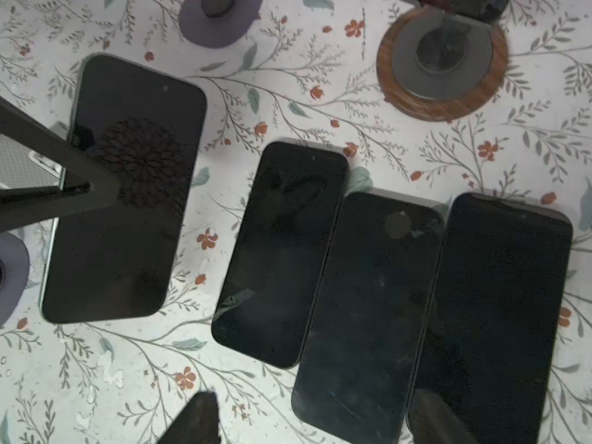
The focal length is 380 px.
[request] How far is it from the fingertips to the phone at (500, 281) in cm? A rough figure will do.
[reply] Looks like 18 centimeters.
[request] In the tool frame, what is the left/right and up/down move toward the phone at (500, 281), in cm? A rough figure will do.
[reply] It's 12 centimeters to the right and 6 centimeters down in the gripper's frame.
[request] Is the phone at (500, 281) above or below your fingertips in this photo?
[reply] The phone at (500, 281) appears above the fingertips in the photo.
